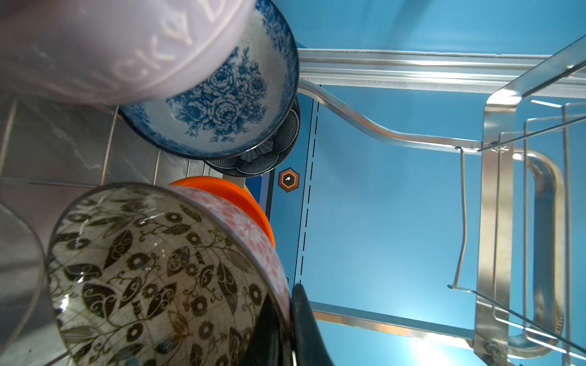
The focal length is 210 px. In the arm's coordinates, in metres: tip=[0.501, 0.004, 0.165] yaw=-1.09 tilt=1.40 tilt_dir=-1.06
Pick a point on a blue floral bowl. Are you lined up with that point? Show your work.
Blue floral bowl: pixel (212, 122)
Spot straight below the gripper: (120, 266)
Error right in the image: about 0.098 m
Error up in the image: about 0.053 m
Image right, in the arm's axes = (cos(yaw), sin(yaw)) = (cos(-1.09), sin(-1.09)) = (0.462, -0.887)
Image up, in the arm's axes = (-sin(yaw), cos(yaw)) = (0.887, 0.462)
Move = error right * image right + error up * image up = 0.098 * (0.462, -0.887) + 0.053 * (0.887, 0.462) = (0.092, -0.062) m
New position = tip + move = (0.501, 0.004) + (0.092, -0.062) = (0.593, -0.058) m
Distance to move = sqrt(0.092^2 + (-0.062)^2) = 0.111 m
Lined up (within 0.02 m)? 0.111 >= 0.02, so no
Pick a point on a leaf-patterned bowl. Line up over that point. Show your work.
Leaf-patterned bowl: pixel (165, 272)
Spot straight below the gripper: (120, 266)
Error right in the image: about 0.009 m
Error up in the image: about -0.010 m
Image right, in the arm's axes = (cos(yaw), sin(yaw)) = (cos(-1.09), sin(-1.09)) = (0.462, -0.887)
Image up, in the arm's axes = (-sin(yaw), cos(yaw)) = (0.887, 0.462)
Move = error right * image right + error up * image up = 0.009 * (0.462, -0.887) + (-0.010) * (0.887, 0.462) = (-0.005, -0.013) m
New position = tip + move = (0.501, 0.004) + (-0.005, -0.013) = (0.496, -0.009) m
Distance to move = sqrt((-0.005)^2 + (-0.013)^2) = 0.014 m
Lined up before the move (within 0.02 m)? 0.014 < 0.02, so yes
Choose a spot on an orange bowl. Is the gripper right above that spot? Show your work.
Orange bowl: pixel (216, 186)
Spot straight below the gripper: (120, 266)
Error right in the image: about 0.063 m
Error up in the image: about 0.015 m
Image right, in the arm's axes = (cos(yaw), sin(yaw)) = (cos(-1.09), sin(-1.09)) = (0.462, -0.887)
Image up, in the arm's axes = (-sin(yaw), cos(yaw)) = (0.887, 0.462)
Move = error right * image right + error up * image up = 0.063 * (0.462, -0.887) + 0.015 * (0.887, 0.462) = (0.042, -0.049) m
New position = tip + move = (0.501, 0.004) + (0.042, -0.049) = (0.543, -0.045) m
Distance to move = sqrt(0.042^2 + (-0.049)^2) = 0.065 m
Lined up (within 0.02 m)? 0.065 >= 0.02, so no
